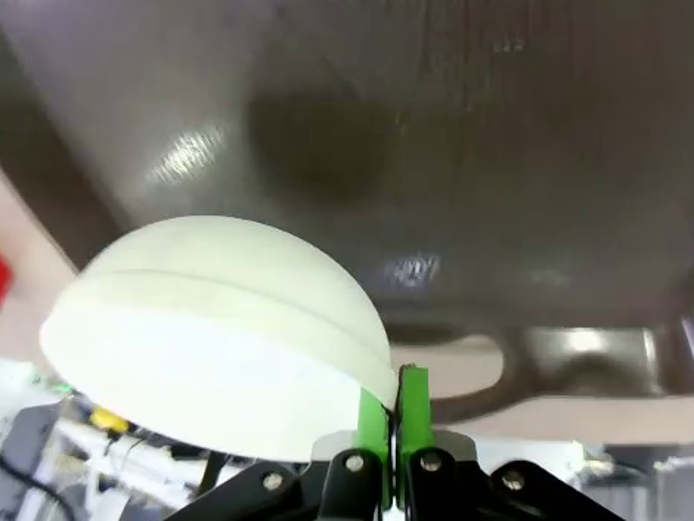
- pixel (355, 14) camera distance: 0.134 meters
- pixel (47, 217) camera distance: 0.207 meters
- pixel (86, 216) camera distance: 0.222 meters
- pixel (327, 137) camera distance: 0.170 meters
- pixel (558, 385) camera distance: 0.213 meters
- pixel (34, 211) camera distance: 0.202 meters
